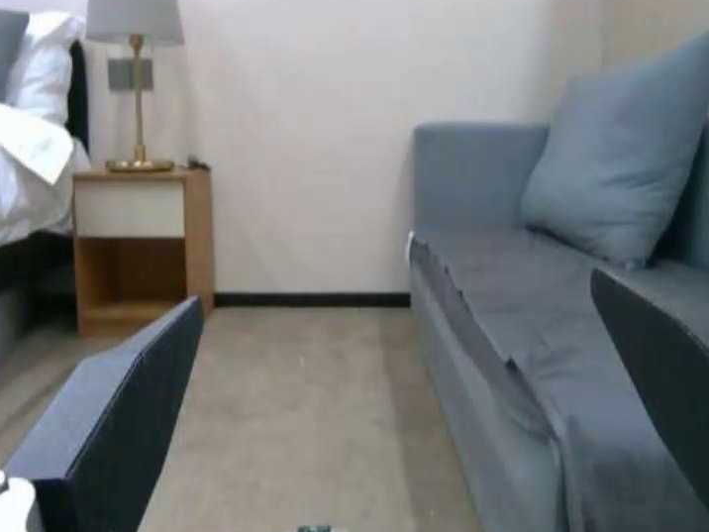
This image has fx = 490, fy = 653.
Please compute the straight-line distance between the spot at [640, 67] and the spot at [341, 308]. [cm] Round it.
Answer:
126
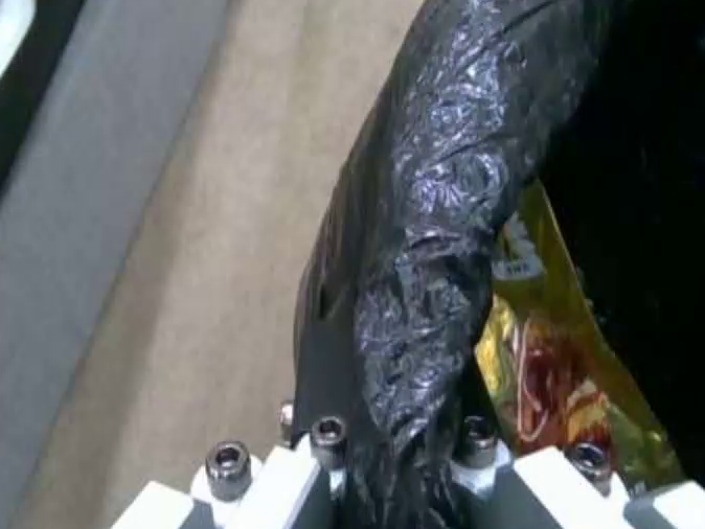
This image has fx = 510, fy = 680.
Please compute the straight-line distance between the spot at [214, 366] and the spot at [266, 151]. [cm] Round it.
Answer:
23
